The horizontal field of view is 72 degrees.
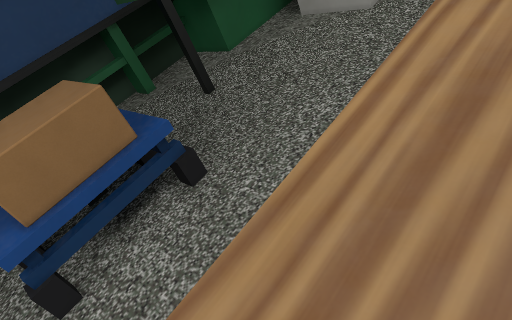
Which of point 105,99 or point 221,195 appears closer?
point 105,99

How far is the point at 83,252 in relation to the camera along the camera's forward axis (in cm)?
184.0

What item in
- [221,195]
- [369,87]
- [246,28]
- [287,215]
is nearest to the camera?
[287,215]

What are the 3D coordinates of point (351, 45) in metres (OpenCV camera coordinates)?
(0.672, -0.805, 2.488)

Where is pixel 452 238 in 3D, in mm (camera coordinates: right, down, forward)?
(151, 60, 272)

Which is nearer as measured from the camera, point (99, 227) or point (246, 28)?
point (99, 227)

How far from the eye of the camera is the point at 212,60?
3.295m

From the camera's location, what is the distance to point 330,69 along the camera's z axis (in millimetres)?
2339

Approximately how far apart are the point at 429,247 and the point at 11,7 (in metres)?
2.966

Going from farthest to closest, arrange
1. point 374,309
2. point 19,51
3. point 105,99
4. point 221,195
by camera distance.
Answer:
point 19,51
point 221,195
point 105,99
point 374,309

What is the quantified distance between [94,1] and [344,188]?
300.7 centimetres

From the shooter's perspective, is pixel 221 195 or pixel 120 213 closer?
pixel 221 195

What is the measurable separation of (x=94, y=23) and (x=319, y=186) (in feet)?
9.692

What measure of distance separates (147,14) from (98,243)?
236.3cm

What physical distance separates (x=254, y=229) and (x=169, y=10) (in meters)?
2.362

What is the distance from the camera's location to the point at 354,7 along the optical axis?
2940 millimetres

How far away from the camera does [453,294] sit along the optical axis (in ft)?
0.796

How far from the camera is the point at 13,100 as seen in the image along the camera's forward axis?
2.733m

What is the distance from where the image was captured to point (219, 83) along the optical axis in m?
2.836

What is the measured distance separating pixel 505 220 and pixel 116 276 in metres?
1.657

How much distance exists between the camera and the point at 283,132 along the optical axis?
1992 millimetres

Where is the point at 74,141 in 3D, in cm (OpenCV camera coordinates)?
(-77.1, -7.9, 150.3)

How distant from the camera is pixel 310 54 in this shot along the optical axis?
2.622m
